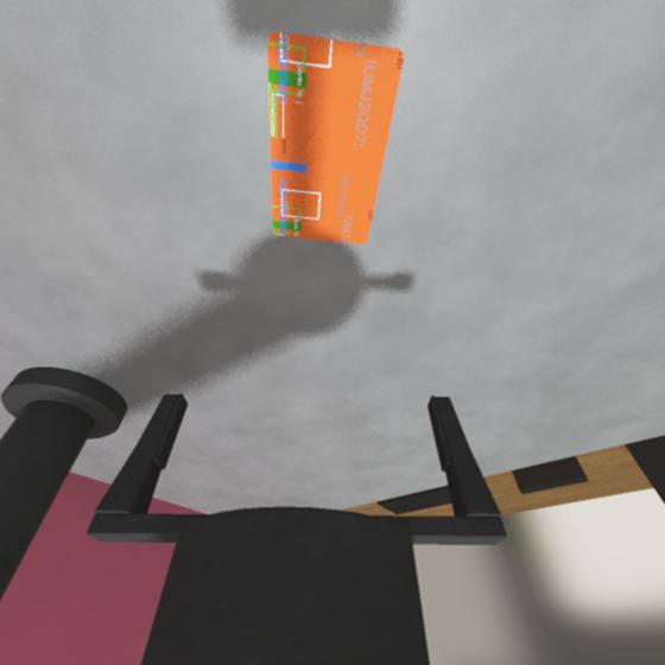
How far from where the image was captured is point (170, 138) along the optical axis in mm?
151

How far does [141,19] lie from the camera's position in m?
0.123

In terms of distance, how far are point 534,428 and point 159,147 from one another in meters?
0.398

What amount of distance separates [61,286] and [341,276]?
0.595 ft

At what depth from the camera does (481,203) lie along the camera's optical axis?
6.83 inches

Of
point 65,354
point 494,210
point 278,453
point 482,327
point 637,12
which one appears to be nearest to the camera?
point 637,12

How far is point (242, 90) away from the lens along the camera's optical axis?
13.9cm

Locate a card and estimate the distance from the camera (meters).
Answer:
(328, 133), 0.149 meters

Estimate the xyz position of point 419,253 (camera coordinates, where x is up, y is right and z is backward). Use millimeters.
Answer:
(47, 52, -195)

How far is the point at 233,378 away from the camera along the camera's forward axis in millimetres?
281

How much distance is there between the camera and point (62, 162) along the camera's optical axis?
6.24 inches

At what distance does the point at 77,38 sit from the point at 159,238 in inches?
3.35

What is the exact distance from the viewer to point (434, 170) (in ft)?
0.530

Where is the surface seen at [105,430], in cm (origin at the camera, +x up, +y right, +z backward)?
(-9.1, -21.2, -30.5)

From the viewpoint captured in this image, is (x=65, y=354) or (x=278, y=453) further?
(x=278, y=453)

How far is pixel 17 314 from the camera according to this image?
0.749ft

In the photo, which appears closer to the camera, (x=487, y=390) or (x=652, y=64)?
(x=652, y=64)

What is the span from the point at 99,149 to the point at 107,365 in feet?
0.581
